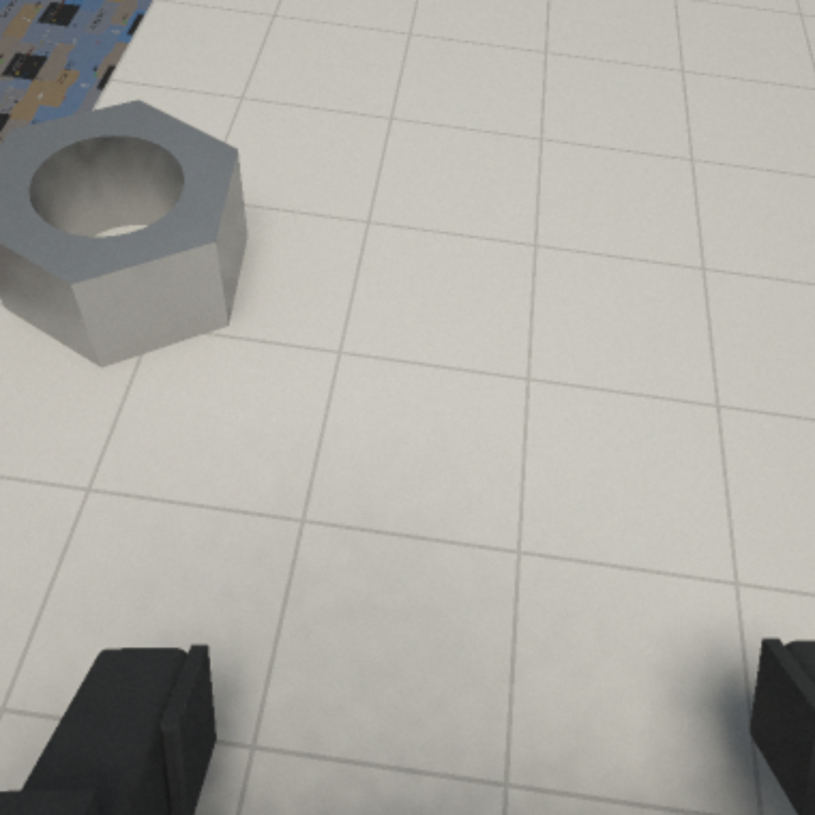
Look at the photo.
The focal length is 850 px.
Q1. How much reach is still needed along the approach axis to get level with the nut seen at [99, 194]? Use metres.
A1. 0.072 m

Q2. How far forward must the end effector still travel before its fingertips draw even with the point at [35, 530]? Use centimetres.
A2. 2.8 cm

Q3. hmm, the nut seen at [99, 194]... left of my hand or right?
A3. left

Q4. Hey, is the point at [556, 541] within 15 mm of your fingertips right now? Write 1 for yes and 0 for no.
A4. 0

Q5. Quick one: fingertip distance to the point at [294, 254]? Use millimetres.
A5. 91 mm

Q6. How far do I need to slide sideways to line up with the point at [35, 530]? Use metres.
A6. left: 0.063 m

